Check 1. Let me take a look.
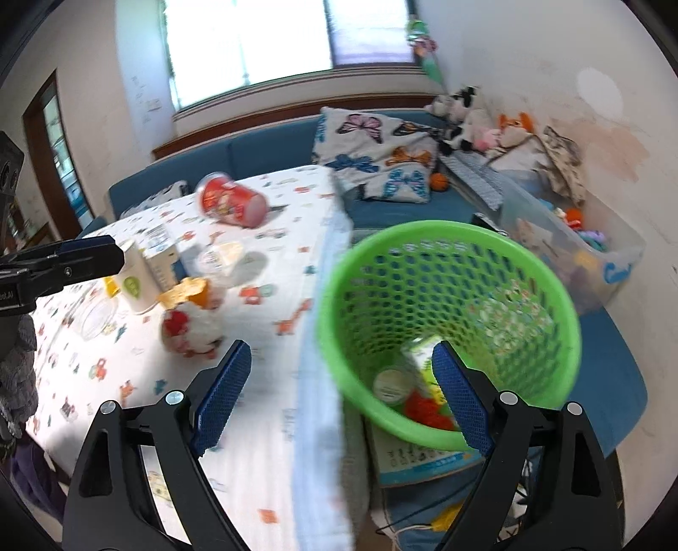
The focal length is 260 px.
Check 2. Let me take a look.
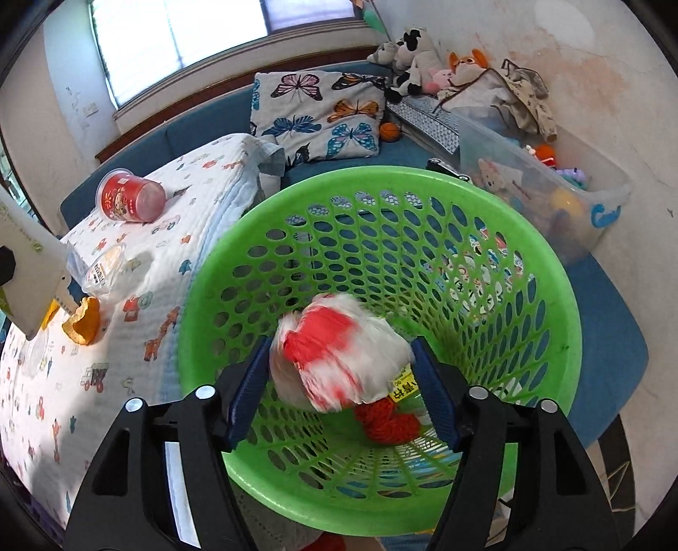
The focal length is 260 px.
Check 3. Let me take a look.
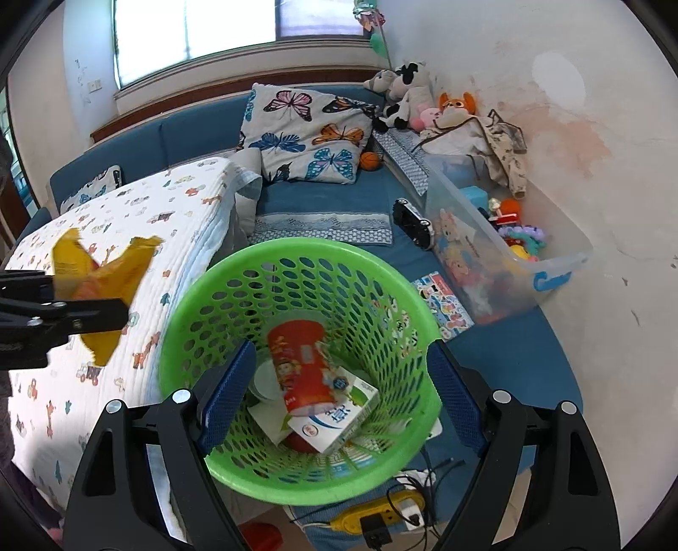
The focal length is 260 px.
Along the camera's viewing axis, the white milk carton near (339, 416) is 28.1 centimetres out.
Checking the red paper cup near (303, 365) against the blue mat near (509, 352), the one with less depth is the red paper cup.
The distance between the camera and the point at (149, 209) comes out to 38.9 centimetres.
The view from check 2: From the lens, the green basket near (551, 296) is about 13.5 centimetres away.
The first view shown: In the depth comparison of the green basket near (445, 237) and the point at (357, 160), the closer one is the green basket near (445, 237).
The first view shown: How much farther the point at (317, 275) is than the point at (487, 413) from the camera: 22.5 centimetres.
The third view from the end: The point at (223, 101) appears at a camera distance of 156.6 centimetres.
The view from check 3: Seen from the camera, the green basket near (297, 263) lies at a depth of 31.2 centimetres.
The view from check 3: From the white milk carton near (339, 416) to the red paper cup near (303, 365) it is 7.7 centimetres.
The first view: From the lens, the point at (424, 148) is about 109.4 centimetres away.
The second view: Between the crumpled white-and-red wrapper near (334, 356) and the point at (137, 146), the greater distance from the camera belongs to the point at (137, 146).
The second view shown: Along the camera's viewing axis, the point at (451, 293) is 27.6 centimetres out.
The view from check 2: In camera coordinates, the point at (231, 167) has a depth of 33.3 centimetres.
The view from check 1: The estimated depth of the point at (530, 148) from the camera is 65.3 centimetres.
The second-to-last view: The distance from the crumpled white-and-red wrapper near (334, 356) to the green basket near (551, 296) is 15.2 centimetres.
